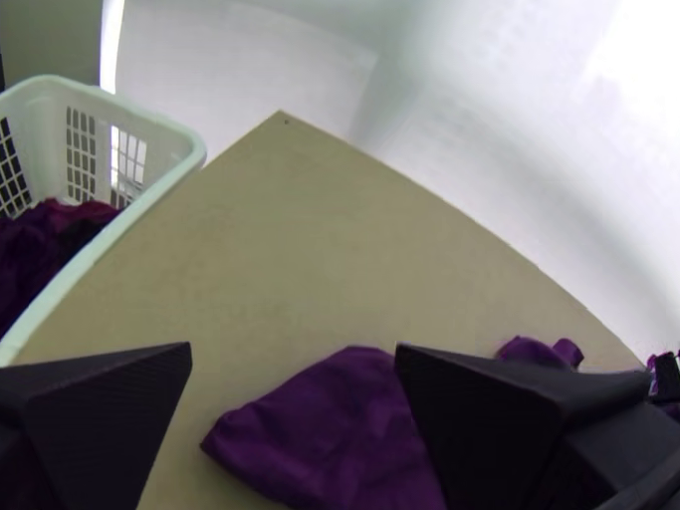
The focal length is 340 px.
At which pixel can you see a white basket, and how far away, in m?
(51, 84), 0.364 m

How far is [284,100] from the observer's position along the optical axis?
54.0 cm

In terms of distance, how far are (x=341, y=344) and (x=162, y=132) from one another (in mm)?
349

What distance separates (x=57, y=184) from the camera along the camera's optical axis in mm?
480

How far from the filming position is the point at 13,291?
1.025 feet

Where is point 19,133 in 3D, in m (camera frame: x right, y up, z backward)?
(-0.533, 0.219, -0.364)

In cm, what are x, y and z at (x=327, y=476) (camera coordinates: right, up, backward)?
(-0.4, -13.8, -18.2)

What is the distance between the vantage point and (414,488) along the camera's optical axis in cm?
21.2

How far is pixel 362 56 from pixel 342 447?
1.655 feet

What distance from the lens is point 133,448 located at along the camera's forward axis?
0.06m

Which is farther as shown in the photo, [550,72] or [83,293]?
[550,72]

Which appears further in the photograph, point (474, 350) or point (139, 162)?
point (139, 162)

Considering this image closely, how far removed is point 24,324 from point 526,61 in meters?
0.65

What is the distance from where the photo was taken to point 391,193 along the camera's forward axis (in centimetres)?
45.0

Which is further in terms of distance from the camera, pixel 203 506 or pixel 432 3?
pixel 432 3

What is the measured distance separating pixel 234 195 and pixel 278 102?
289 millimetres

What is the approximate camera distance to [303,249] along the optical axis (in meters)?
0.33

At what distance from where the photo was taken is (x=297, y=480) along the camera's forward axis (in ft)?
0.56
